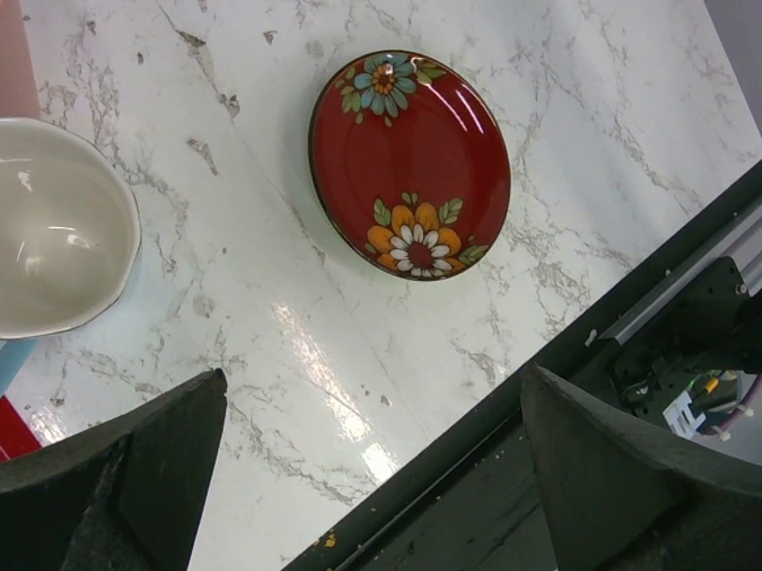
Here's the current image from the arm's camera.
**What distance is the light blue mug at column 29, row 223 from the robot's fingertips (m)?**
0.231 m.

